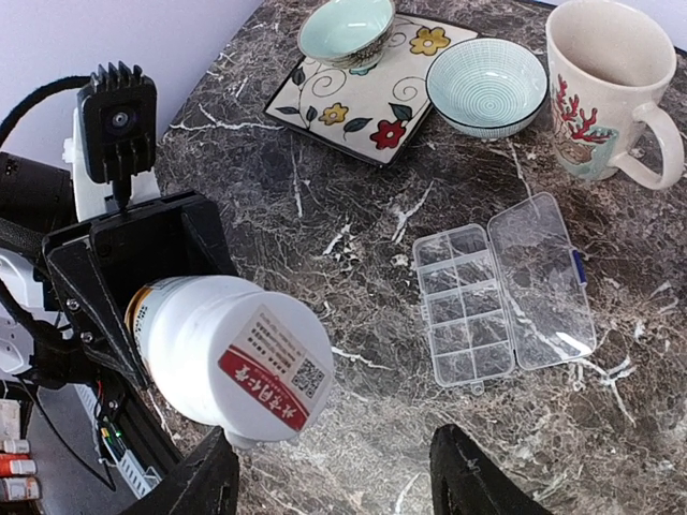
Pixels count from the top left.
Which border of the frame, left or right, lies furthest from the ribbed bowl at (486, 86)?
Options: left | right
left
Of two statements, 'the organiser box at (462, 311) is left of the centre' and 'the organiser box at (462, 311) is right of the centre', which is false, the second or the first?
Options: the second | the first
the first
